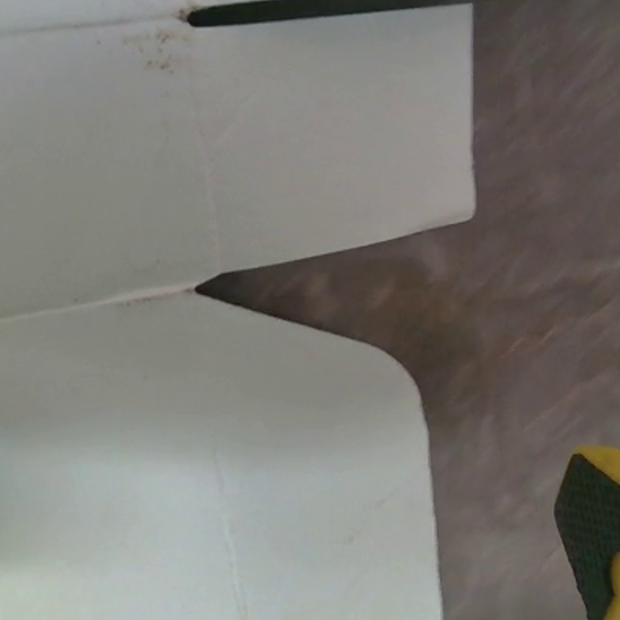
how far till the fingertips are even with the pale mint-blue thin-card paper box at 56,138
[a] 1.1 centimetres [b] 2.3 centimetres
b

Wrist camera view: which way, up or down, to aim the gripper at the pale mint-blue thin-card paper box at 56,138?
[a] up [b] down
a

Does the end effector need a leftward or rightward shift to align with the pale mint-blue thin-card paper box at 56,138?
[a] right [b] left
b

